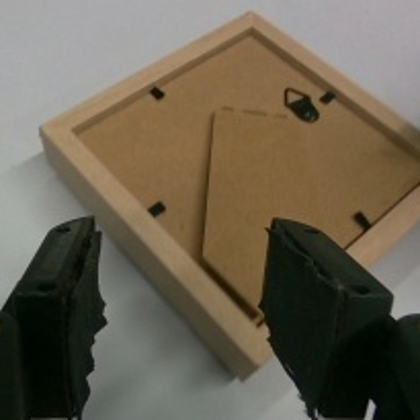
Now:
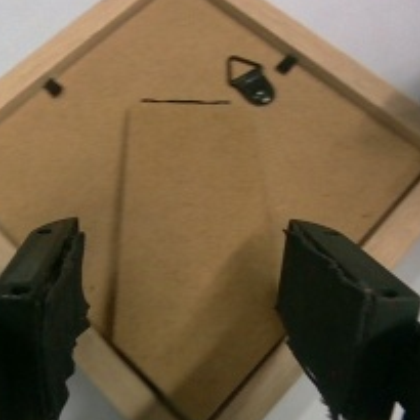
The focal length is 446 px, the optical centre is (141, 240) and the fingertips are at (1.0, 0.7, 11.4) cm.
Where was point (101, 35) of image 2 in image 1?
[193, 63]
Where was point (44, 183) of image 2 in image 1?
[149, 155]
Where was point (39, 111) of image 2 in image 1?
[146, 108]
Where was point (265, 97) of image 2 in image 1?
[311, 117]
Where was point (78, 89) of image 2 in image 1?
[176, 96]
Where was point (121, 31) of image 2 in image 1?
[208, 63]
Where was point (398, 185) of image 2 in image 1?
[407, 185]
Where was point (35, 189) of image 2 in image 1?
[142, 159]
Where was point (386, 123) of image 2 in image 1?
[399, 144]
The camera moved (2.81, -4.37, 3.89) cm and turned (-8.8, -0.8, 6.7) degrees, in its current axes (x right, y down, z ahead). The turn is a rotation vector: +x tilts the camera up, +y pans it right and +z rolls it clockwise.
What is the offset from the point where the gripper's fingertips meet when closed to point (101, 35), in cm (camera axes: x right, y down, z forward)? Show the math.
In image 1: (193, 63)
Lens distortion: small
With the camera's turn undone = (193, 63) rotated by (8.8, 0.8, -6.7) degrees = (177, -28)
Disparity in x = 177 − 101 = 76 px
Pixels from centre = 177 − 141 = 36 px
Depth = (focal length × move right − pixels from centre × move ahead) / disparity = (446 × 2.81 − 36 × 3.89) / 76 = (1253.26 − 140.04) / 76 = 1113.22 / 76 = 14.6 cm
Right of the camera = (x − centre x) × depth / focal length = (101 − 141) × 14.6 / 446 = -1.3 cm
Down from the camera = (y − centre y) × depth / focal length = (35 − 240) × 14.6 / 446 = -6.7 cm
Offset = (right, down, depth) − fingertips = (-1.3, -6.7, 14.6) − (1.0, 0.7, 11.4) = (-2.3, -7.4, 3.2) cm
Between the fingers? no
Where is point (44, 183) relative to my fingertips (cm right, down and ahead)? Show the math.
In image 1: (149, 155)
Lens distortion: small
With the camera's turn undone = (149, 155) rotated by (8.8, 0.8, -6.7) degrees = (141, 81)
Disparity in y = 81 − 183 = -102 px
Pixels from centre = 81 − 240 = -159 px
Depth = (focal length × move down − pixels from centre × move ahead) / disparity = (446 × (-4.37) − (-159) × 3.89) / (-102) = (-1949.02 − (-618.51)) / (-102) = -1330.51 / (-102) = 13.0 cm
Right of the camera = (x − centre x) × depth / focal length = (44 − 141) × 13.0 / 446 = -2.8 cm
Down from the camera = (y − centre y) × depth / focal length = (183 − 240) × 13.0 / 446 = -1.7 cm
Offset = (right, down, depth) − fingertips = (-2.8, -1.7, 13.0) − (1.0, 0.7, 11.4) = (-3.8, -2.4, 1.6) cm
Between the fingers? no
